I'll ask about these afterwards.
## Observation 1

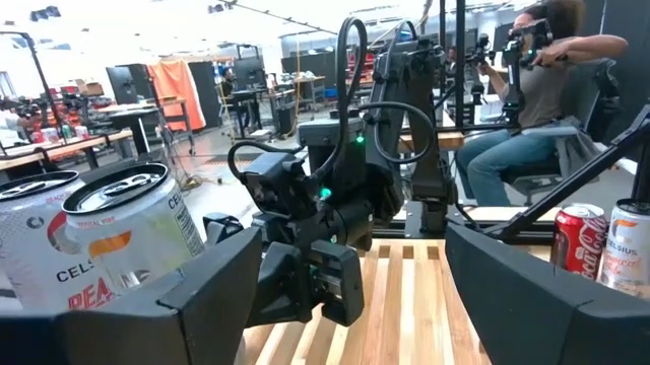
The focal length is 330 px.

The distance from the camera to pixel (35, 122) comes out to 2955 mm.
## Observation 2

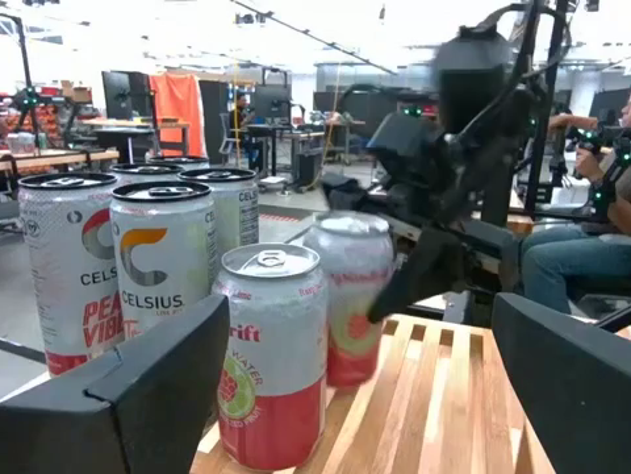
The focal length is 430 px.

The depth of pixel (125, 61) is 5115 mm.
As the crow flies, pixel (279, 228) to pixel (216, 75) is 2489 mm.
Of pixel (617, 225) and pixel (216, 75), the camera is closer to pixel (617, 225).
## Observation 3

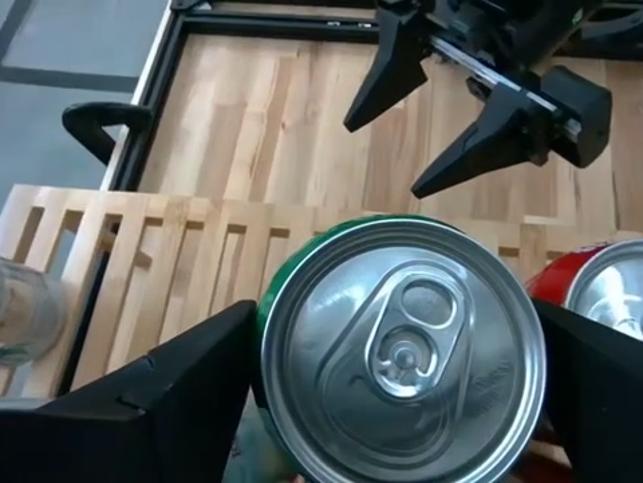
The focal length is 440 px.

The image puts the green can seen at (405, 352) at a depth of 86 mm.
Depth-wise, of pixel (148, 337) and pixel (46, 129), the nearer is pixel (148, 337).
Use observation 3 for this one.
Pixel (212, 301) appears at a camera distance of 251 mm.
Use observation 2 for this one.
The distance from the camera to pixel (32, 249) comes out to 255 mm.
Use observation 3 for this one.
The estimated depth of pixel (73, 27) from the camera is 1795 mm.
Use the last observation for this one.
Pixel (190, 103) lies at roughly 516 mm from the camera.
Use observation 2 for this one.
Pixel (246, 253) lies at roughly 236 mm from the camera.
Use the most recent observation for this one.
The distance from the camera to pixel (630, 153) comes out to 428 mm.
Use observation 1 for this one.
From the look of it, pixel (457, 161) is 1814 mm from the camera.
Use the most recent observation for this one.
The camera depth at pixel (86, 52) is 1738 mm.
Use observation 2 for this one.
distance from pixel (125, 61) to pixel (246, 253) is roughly 5757 mm
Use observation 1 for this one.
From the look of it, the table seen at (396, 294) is 317 mm from the camera.
